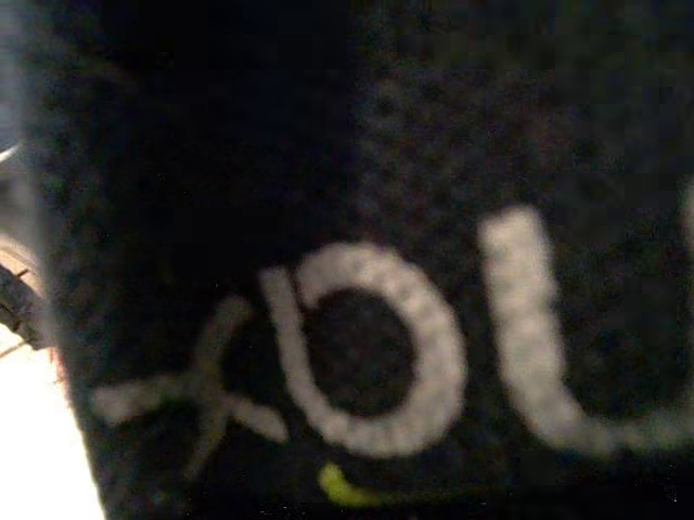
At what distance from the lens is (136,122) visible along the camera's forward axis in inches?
2.39

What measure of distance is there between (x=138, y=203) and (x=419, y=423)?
0.05 m

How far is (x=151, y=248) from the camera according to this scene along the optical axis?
63 mm

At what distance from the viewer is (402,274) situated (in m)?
0.07

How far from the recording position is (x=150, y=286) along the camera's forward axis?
6.3cm

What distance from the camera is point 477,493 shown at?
62 millimetres

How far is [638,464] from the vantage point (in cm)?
5.7

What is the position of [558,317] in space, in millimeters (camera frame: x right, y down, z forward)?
(30, 9, 61)

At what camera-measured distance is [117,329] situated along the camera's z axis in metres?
0.06

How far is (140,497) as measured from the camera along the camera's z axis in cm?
6.1

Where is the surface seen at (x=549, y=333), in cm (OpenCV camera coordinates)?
(2.8, 1.1, 6.1)

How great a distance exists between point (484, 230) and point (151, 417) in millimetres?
55

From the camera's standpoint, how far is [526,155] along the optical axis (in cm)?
6.1

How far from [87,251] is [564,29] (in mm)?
69

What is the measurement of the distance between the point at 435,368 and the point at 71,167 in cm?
5.8

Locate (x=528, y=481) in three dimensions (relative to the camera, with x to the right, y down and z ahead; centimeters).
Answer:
(2.5, 3.1, 6.0)
